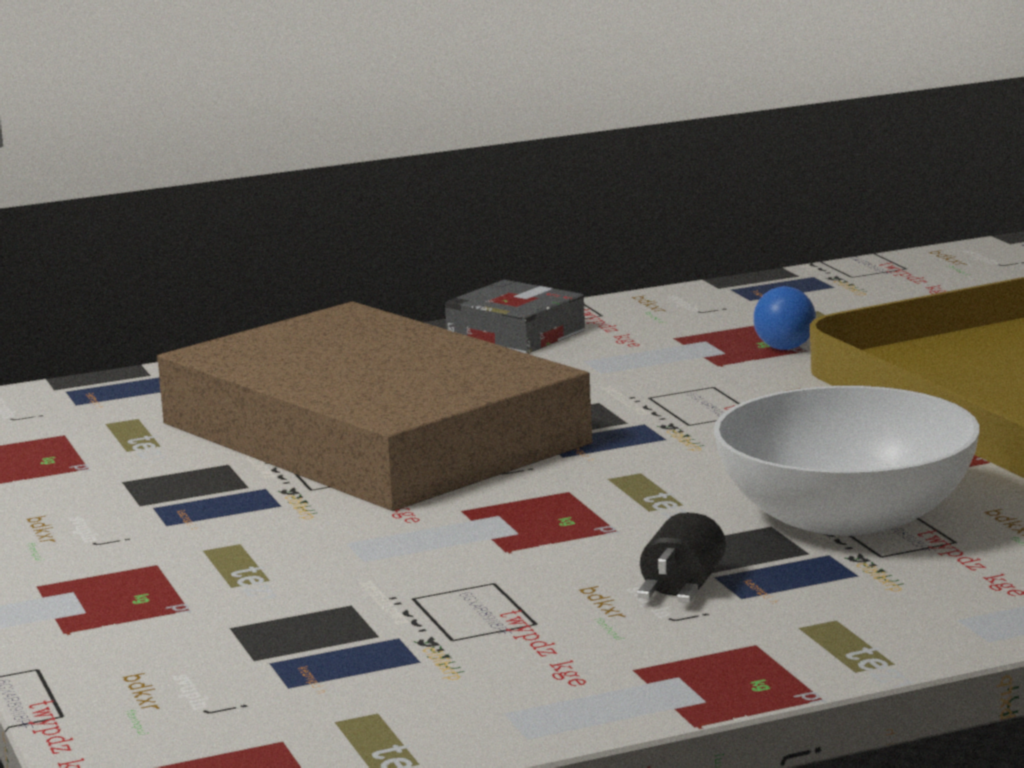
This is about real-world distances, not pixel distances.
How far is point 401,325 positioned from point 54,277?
3941mm

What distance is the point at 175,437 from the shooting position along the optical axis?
1.66 m

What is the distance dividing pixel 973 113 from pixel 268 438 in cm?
528.9

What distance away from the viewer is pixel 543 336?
71.02 inches

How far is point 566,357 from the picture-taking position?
5.852 ft

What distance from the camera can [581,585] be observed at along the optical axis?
139.7cm

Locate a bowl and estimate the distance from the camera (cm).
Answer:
(846, 444), 152.7 cm

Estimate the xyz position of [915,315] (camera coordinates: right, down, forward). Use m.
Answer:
(0.274, -0.047, 1.773)

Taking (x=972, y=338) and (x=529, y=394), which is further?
(x=972, y=338)

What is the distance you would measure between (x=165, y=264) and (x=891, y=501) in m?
4.32

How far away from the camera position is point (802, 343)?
177.0 cm

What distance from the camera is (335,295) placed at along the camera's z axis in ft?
17.43

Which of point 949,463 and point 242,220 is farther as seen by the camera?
point 242,220

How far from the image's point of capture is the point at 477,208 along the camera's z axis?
594.9 centimetres

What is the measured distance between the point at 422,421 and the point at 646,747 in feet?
1.19

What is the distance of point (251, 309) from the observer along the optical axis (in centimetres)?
524.4

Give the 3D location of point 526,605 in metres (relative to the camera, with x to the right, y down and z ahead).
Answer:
(0.008, 0.117, 1.374)

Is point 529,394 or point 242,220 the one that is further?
point 242,220
